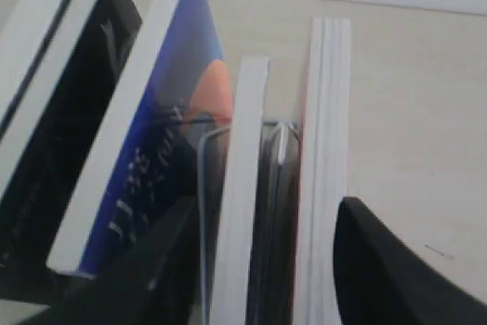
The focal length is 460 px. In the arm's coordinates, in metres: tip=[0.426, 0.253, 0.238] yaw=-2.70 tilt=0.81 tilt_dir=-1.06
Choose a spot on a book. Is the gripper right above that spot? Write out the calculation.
Book: at (30, 178)
Where the gripper would land: (286, 295)
Error right in the picture ≈ -0.091 m
Error up in the picture ≈ 0.027 m
Picture right, in the arm's axes = (cos(yaw), sin(yaw)) = (cos(-2.70), sin(-2.70)) = (-0.904, -0.427)
Picture up, in the arm's axes = (-sin(yaw), cos(yaw)) = (0.427, -0.904)
Move = error right * picture right + error up * picture up = -0.091 * (-0.904, -0.427) + 0.027 * (0.427, -0.904) = (0.094, 0.014) m
New position = tip + move = (0.426, 0.253) + (0.094, 0.014) = (0.520, 0.267) m
Length of the move = sqrt(0.094^2 + 0.014^2) = 0.095 m
Lined up (within 0.02 m)? 0.095 >= 0.02, so no
